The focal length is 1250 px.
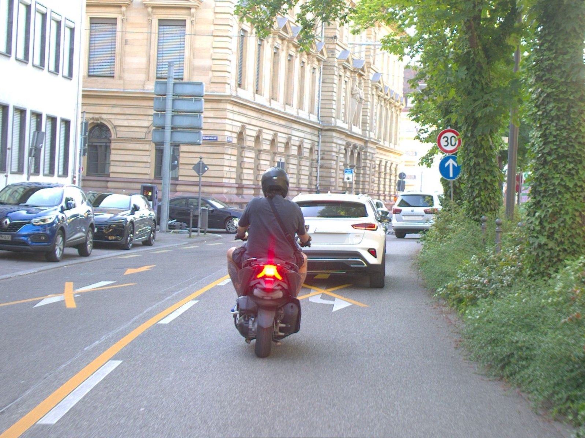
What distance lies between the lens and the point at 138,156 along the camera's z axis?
57918 mm

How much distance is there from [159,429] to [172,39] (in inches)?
2014

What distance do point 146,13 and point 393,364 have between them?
160ft

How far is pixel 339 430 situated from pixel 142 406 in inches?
61.6

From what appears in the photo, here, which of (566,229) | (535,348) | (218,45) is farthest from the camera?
(218,45)

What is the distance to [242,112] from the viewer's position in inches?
2273

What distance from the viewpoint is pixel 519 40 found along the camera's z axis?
22.8 meters

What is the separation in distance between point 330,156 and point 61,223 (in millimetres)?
53858

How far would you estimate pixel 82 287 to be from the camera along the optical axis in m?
18.7

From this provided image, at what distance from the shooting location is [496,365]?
1054cm

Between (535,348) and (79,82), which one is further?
(79,82)

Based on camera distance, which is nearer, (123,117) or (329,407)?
(329,407)

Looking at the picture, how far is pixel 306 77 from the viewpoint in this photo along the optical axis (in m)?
71.7

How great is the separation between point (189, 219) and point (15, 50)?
1029cm

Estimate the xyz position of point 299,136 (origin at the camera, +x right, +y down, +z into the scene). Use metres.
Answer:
(0.40, -4.60, 69.94)

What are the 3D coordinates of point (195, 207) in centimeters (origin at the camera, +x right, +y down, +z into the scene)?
(-376, -46, 4846)

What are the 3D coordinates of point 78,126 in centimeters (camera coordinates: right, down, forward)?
(-768, -330, 4496)

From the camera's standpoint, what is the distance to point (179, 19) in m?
57.7

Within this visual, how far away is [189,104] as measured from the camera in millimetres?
43975

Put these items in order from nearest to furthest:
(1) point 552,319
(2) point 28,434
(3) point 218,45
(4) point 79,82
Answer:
(2) point 28,434, (1) point 552,319, (4) point 79,82, (3) point 218,45

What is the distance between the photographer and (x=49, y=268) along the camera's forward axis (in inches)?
915

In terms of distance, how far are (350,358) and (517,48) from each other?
12499 millimetres

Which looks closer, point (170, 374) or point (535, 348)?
point (535, 348)
